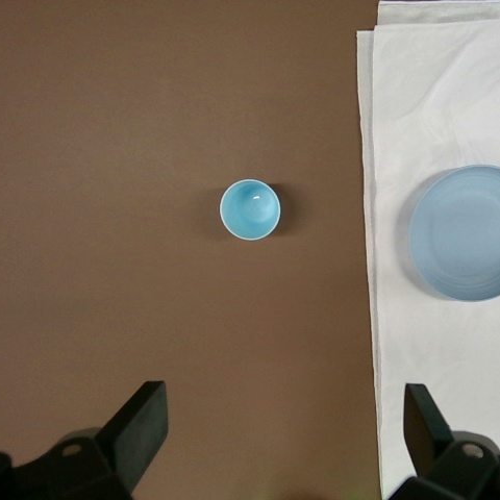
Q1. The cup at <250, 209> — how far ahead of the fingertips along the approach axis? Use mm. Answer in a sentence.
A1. The approach depth from the fingertips to the cup at <250, 209> is about 425mm.

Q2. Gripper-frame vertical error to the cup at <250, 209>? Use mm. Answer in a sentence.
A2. The up/down offset of the cup at <250, 209> from the tool axis, in the tool frame, is 89mm up.

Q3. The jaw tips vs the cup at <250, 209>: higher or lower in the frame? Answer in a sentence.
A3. The jaw tips are lower in the frame.

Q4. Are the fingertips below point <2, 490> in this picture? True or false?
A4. False.

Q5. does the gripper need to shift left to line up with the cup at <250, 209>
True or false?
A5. true

